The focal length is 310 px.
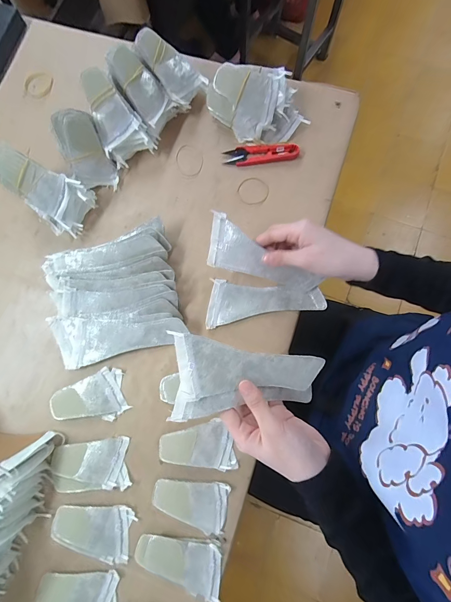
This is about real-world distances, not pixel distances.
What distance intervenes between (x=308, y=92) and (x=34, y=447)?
629 mm

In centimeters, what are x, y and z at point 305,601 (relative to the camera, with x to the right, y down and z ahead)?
(26.1, 97.7, 99.3)

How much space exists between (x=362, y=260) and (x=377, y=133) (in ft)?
4.124

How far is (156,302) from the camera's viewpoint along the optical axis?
1.381 feet

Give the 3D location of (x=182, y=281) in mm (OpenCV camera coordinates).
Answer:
(-63, -28, 449)

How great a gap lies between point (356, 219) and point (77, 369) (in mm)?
1154

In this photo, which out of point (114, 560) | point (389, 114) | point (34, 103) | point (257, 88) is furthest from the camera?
point (389, 114)

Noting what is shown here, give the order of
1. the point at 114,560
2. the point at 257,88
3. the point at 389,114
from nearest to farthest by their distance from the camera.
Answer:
the point at 114,560
the point at 257,88
the point at 389,114

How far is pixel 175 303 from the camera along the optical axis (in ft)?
1.397

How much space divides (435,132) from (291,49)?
69.1 cm

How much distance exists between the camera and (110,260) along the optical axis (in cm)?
43.2

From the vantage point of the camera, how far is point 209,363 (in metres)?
0.315

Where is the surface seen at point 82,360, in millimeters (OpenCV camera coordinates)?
(-194, 82, 418)

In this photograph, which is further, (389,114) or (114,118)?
(389,114)

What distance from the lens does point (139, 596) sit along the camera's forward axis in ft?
1.205

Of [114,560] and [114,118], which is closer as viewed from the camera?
[114,560]

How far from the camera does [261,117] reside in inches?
17.92

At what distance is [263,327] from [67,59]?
556 millimetres

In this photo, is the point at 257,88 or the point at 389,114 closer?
the point at 257,88

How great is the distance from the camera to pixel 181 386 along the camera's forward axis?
1.002 ft

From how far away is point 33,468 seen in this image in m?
0.376

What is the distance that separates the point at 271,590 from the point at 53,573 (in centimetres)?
93.7

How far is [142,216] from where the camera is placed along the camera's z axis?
1.537 feet
